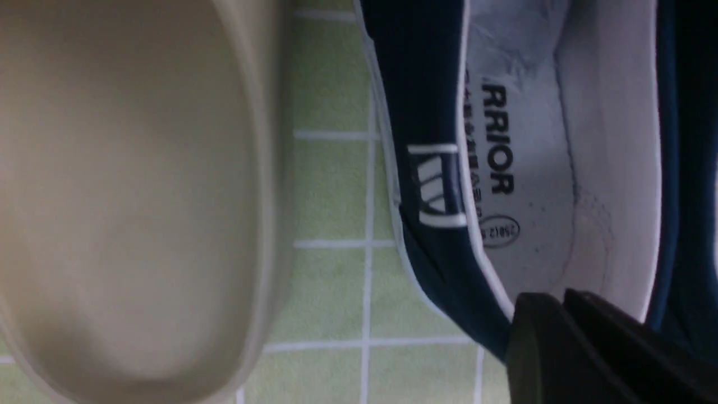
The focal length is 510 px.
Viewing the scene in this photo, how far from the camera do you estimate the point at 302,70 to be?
0.176 meters

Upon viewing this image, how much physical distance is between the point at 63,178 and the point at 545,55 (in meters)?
0.159

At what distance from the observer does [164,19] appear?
0.146 m

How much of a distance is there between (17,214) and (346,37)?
0.117m

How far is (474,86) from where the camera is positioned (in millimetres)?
175

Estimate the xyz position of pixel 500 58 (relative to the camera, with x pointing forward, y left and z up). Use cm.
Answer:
(17.3, -4.7, 5.1)

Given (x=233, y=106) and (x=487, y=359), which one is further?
(x=487, y=359)

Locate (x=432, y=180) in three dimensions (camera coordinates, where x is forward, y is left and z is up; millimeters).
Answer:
(124, -17, 7)

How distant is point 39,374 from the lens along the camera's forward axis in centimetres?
15.5

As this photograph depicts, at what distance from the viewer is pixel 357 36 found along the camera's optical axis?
0.583 feet

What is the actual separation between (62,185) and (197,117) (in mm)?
45

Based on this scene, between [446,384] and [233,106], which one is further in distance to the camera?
[446,384]

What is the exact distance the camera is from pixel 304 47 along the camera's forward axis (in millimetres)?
175

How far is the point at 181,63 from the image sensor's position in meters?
0.149

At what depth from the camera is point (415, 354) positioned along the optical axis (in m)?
0.204

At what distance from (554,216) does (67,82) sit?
0.531ft

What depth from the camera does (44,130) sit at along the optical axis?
148mm

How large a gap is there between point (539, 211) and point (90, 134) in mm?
149

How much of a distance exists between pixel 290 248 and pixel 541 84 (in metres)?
0.105

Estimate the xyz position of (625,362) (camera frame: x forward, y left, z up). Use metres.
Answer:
(0.092, -0.047, -0.028)
